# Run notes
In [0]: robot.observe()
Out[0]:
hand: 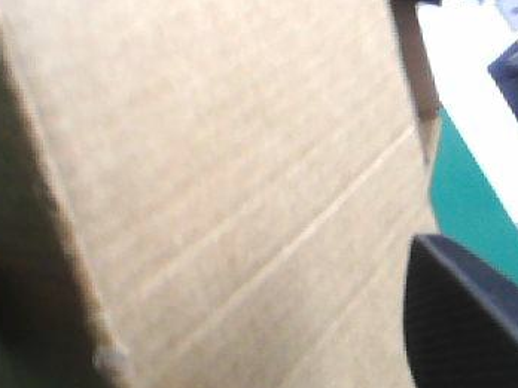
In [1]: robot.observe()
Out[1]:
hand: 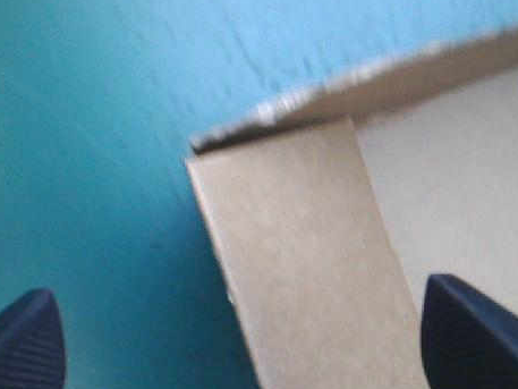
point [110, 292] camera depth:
27.6 cm
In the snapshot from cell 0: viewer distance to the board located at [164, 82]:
12.8 cm
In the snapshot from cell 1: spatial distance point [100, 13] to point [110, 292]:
13.8 cm
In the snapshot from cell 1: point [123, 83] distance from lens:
27.4 cm
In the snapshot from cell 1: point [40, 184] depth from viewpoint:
27.1 cm
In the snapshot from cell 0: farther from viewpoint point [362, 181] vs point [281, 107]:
point [362, 181]
